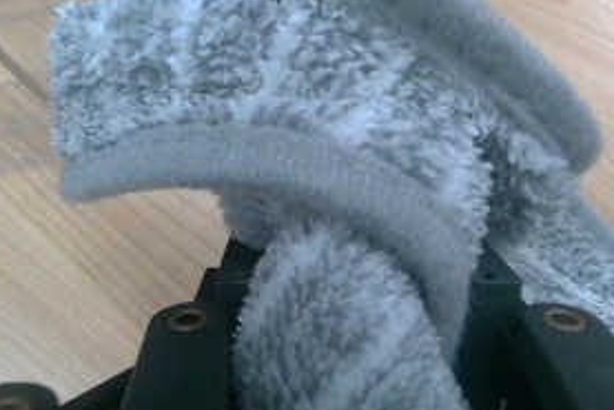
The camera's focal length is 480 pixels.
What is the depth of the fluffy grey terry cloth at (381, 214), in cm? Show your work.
Actual size ~ 6.6 cm
Edge pixels: (235, 355), (542, 61)
Size in the image = sqrt((542 - 235)**2 + (355 - 61)**2) = 425 px
Distance = focal length * actual size / size in the image = 480 * 6.6 / 425 = 7.5 cm
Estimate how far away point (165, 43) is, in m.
0.074
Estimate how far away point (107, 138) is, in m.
0.075
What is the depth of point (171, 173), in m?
0.070
